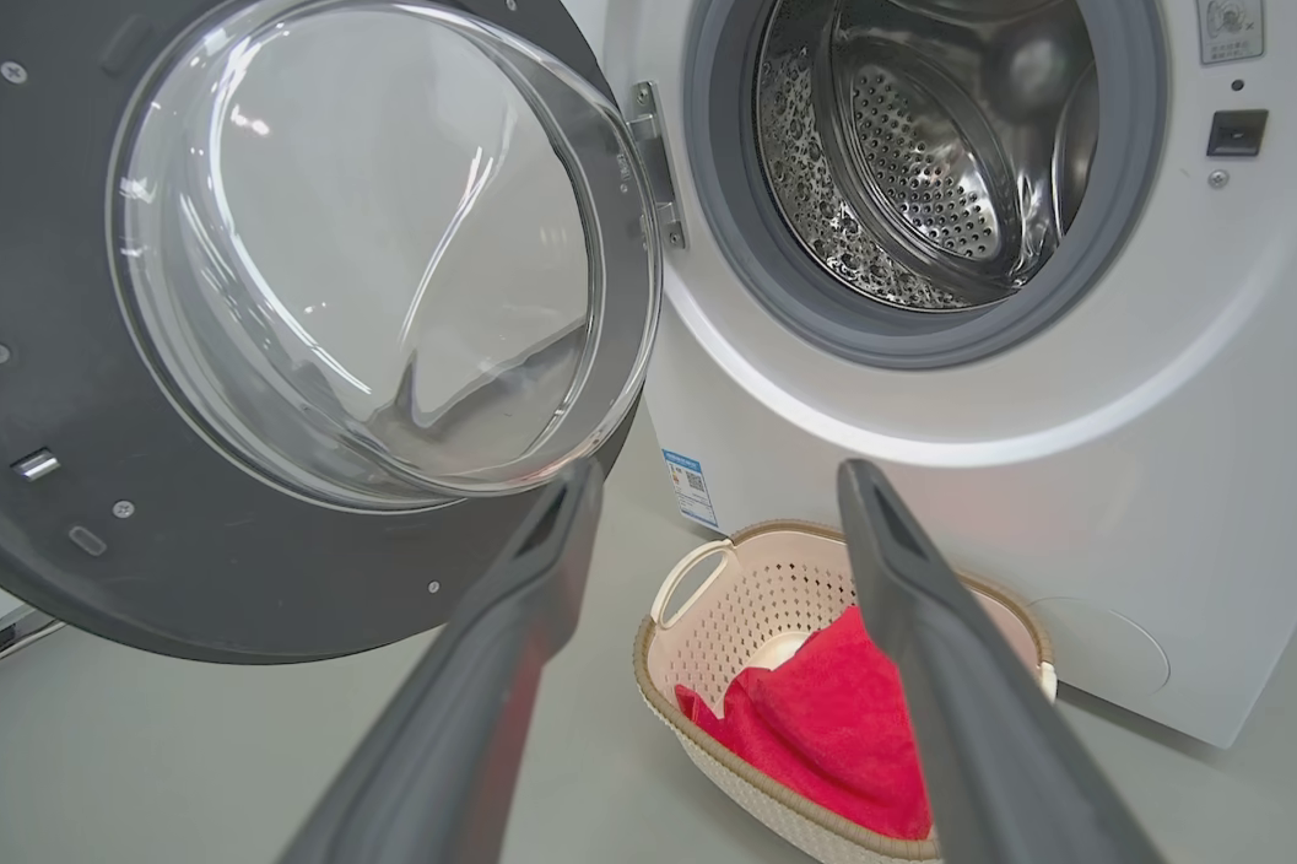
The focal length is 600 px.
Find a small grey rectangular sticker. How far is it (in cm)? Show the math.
Location: (1230, 17)
Edge pixels: (1199, 23), (1262, 18)
Span in pixels = sqrt((1262 - 1199)^2 + (23 - 18)^2) = 63 px
Actual span: about 2.5 cm
Distance from the camera = focal length * actual span / span in pixels = 600 * 2.5 / 63 = 23.8 cm
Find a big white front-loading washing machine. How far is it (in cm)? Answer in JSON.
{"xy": [1136, 532], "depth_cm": 39.8}
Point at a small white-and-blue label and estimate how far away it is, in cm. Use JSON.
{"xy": [692, 486], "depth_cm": 75.0}
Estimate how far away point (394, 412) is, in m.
0.332
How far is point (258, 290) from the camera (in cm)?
28.1
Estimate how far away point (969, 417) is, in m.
0.454
